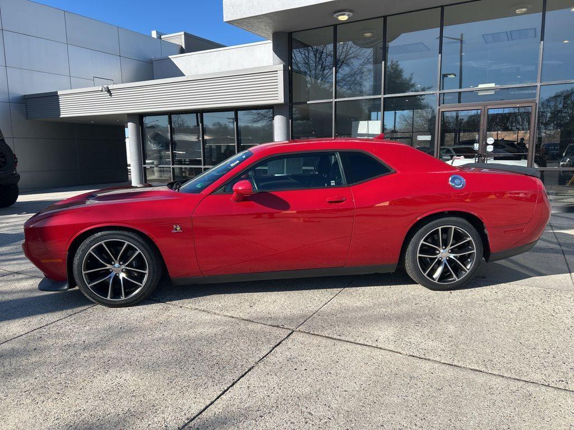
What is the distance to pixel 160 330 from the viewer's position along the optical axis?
3139 mm

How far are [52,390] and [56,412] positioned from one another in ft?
0.84

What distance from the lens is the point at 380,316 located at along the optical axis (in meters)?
3.33

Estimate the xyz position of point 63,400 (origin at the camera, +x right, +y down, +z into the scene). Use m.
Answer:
(-1.32, 1.09, 2.29)

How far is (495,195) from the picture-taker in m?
3.76

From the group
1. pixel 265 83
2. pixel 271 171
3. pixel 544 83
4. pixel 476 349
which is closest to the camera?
pixel 476 349

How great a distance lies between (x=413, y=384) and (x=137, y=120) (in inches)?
547

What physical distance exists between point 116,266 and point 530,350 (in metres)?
3.42

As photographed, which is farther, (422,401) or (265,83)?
(265,83)

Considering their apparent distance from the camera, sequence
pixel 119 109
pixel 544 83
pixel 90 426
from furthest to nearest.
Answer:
pixel 119 109 → pixel 544 83 → pixel 90 426

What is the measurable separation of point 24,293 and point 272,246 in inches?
107

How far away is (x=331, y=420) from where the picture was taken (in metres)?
2.08

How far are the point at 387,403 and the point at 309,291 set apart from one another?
178cm

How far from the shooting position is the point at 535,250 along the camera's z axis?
539cm

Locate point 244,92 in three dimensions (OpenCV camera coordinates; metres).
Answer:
(-1.23, -3.59, 11.32)

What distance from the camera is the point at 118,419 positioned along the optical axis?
2127mm

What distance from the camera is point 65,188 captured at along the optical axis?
656 inches

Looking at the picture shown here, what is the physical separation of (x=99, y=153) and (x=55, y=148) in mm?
2514

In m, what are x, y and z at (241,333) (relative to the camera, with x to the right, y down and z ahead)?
(-0.36, 0.94, 3.05)

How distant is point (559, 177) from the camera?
896 cm

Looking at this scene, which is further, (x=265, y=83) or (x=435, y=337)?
(x=265, y=83)

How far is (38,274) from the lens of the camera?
4.75 m

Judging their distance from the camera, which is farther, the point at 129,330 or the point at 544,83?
the point at 544,83
